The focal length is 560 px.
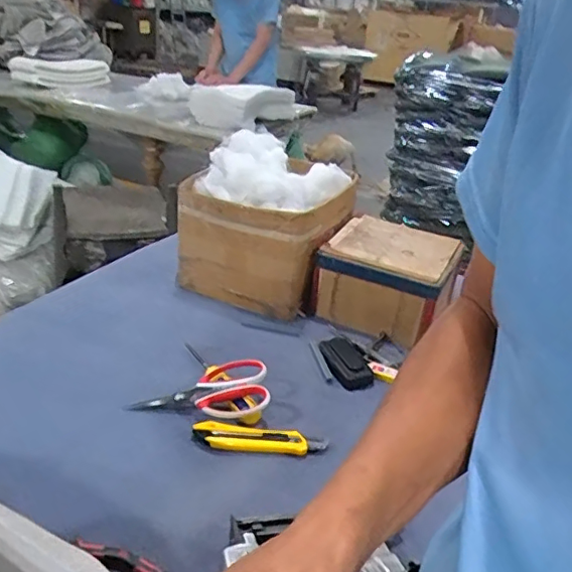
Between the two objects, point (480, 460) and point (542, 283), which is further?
point (480, 460)

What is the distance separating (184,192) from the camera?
0.98m

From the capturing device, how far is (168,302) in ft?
3.31

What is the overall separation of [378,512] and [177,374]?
55.2 cm

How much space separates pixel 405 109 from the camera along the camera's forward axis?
2.19 metres

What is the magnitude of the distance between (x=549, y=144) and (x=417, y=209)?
206.8 cm

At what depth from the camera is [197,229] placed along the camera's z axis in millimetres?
1010

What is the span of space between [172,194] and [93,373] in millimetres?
1432

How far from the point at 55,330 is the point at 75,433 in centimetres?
23.7

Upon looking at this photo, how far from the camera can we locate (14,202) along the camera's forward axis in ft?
7.73

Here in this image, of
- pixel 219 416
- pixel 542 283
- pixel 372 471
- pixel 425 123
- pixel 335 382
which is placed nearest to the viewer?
pixel 542 283

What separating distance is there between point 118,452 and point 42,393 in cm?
13.7

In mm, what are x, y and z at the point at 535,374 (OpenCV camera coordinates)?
(120, 43, 273)

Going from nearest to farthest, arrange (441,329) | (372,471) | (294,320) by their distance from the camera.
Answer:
(372,471), (441,329), (294,320)

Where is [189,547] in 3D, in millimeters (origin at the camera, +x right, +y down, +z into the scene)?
(-94, 256, 553)

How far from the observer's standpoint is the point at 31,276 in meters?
2.34

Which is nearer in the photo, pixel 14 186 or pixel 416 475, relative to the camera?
pixel 416 475

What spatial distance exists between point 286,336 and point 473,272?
0.54 m

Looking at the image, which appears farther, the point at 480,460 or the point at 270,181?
the point at 270,181

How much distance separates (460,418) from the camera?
344mm

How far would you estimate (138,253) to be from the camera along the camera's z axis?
1.17 meters

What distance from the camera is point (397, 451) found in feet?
1.03

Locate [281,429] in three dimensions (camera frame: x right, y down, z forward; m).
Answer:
(-0.006, 0.183, 0.719)
